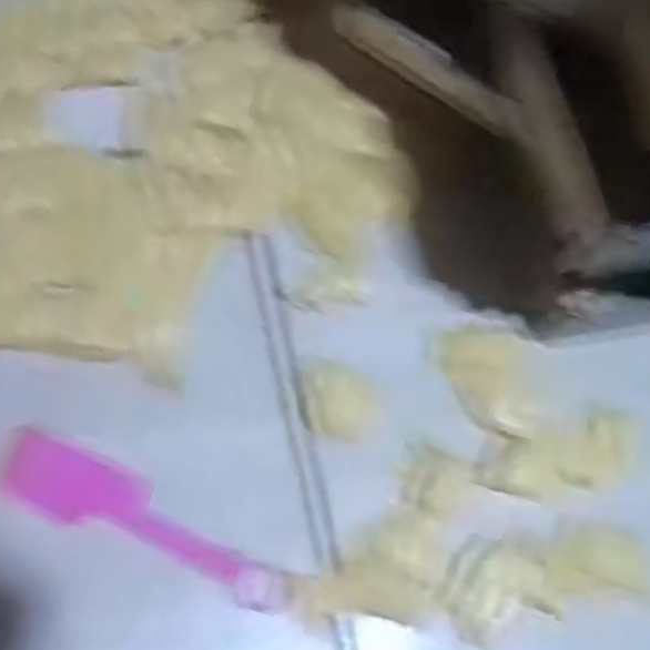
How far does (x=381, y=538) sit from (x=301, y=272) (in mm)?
181

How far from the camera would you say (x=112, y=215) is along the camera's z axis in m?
0.556

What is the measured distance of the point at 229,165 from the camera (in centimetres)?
58.5

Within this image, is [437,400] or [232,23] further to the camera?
[232,23]

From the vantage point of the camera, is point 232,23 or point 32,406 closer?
point 32,406

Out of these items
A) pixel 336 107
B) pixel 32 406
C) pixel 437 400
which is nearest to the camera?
pixel 32 406

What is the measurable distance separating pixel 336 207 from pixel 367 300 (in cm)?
6.8

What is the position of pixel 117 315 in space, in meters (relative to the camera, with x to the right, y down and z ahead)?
(-0.136, -0.006, 0.543)

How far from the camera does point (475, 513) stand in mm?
532

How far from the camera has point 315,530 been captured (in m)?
0.517

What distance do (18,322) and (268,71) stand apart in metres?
0.253

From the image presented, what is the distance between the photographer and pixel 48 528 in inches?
19.18

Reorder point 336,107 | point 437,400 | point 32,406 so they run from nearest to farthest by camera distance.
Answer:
point 32,406, point 437,400, point 336,107

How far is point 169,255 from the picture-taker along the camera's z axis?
558mm

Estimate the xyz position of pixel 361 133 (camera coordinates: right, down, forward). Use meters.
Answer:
(0.023, -0.135, 0.612)

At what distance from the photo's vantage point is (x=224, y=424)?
54.1 cm

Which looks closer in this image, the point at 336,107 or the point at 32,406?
the point at 32,406

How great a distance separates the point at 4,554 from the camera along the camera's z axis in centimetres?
47.9

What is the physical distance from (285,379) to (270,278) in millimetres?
70

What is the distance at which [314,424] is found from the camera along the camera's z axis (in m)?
0.544

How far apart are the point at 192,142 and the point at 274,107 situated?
65 mm

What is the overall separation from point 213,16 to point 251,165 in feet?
0.415

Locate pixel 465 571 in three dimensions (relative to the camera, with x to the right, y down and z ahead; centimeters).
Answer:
(8.2, 14.7, 52.0)
